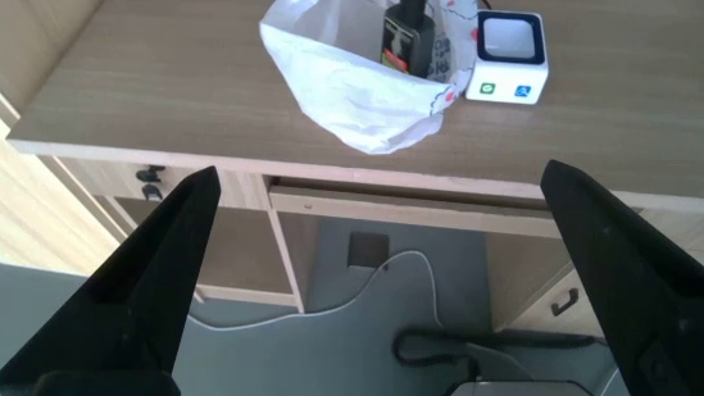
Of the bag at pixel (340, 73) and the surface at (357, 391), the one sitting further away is the surface at (357, 391).
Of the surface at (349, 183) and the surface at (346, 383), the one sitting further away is the surface at (346, 383).
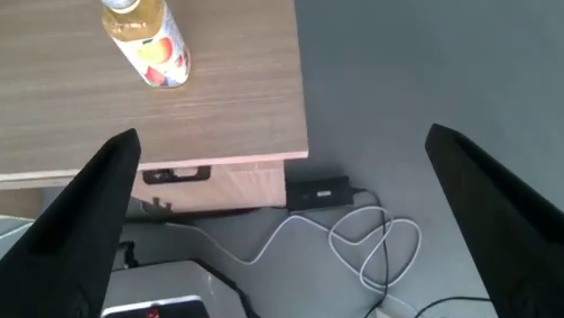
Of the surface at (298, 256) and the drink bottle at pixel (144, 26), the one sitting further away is the surface at (298, 256).
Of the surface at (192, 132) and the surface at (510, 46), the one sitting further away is the surface at (510, 46).
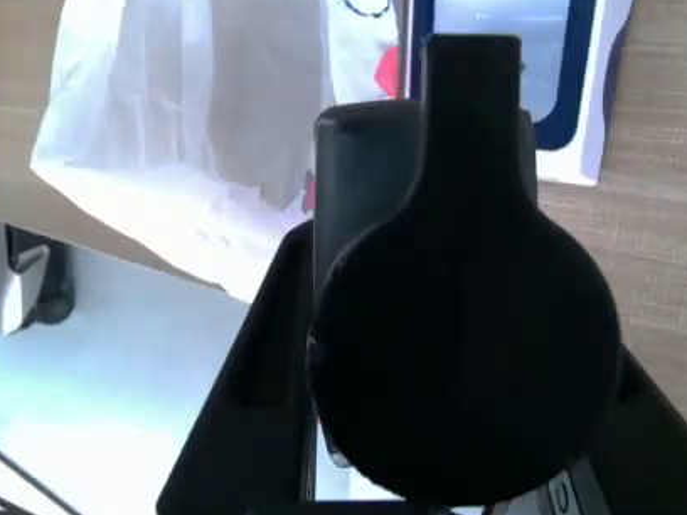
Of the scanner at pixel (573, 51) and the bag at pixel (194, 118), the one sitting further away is the bag.
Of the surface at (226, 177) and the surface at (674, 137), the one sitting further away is the surface at (226, 177).
